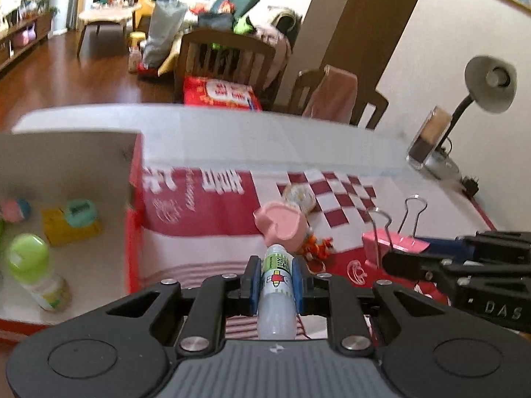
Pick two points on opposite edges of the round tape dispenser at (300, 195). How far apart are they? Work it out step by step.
True size ≈ 5.3 cm
Opposite edges: (286, 186), (316, 205)
Apparent size = √((316 − 286)² + (205 − 186)²) = 36 px
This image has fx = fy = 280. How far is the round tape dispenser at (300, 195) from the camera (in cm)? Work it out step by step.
Distance from the camera = focal length × true size ÷ apparent size = 280 × 5.3 ÷ 36 = 41.2 cm
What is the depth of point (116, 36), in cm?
280.9
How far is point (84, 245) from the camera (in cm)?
25.7
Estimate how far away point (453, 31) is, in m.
0.770
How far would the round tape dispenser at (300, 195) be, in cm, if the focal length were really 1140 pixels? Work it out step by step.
Distance from the camera = focal length × true size ÷ apparent size = 1140 × 5.3 ÷ 36 = 167.8 cm
